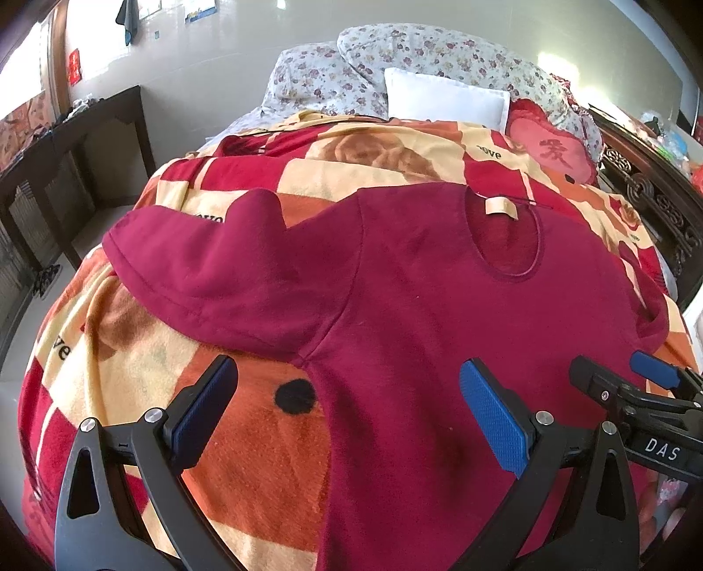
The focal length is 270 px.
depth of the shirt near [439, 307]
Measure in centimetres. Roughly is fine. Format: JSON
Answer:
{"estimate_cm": 22}
